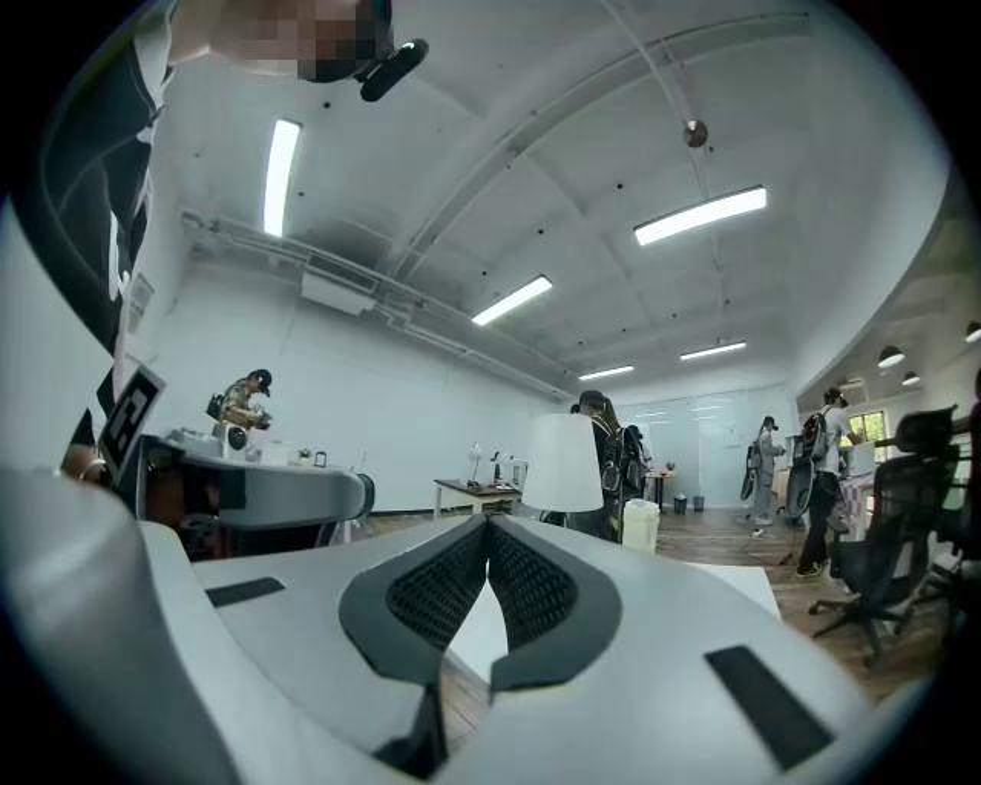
width across the lamp @ column 563, row 462 (inches): 4.9
the lamp @ column 563, row 462 distance from viewpoint (inches): 14.9
